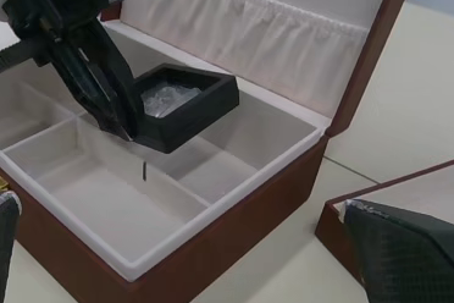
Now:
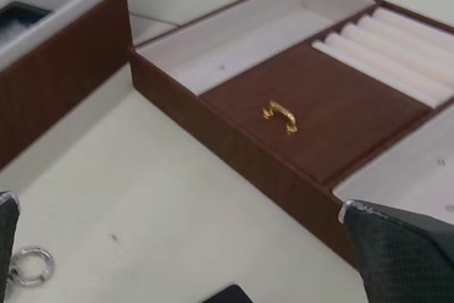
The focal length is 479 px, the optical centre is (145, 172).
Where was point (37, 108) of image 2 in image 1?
[237, 247]
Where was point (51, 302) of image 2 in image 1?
out of view
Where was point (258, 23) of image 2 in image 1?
[442, 192]
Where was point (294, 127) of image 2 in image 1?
out of view
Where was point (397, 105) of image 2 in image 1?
out of view
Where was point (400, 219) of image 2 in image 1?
on the gripper
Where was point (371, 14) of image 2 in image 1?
out of view
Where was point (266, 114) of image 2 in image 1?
out of view
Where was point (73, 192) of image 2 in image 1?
out of view
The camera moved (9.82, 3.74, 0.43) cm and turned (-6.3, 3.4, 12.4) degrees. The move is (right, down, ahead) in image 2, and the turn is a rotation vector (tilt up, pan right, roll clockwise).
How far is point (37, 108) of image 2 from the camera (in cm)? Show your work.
Match in image 1: (237, 247)
Lens distortion: small
With the camera's turn undone = (237, 247) rotated by (6.3, -3.4, -12.4) degrees = (215, 176)
Shift in x = 215 - 37 = 178 px
Pixels from centre = 215 - 145 = 70 px
Depth = (focal length · move right - pixels from centre · move ahead) / shift = (479 · 9.82 - 70 · 0.43) / 178 = (4703.78 - 30.1) / 178 = 4673.68 / 178 = 26.3 cm
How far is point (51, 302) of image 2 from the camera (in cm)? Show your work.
Match in image 1: out of view, so can't triangulate
Depth ≈ 20.3 cm
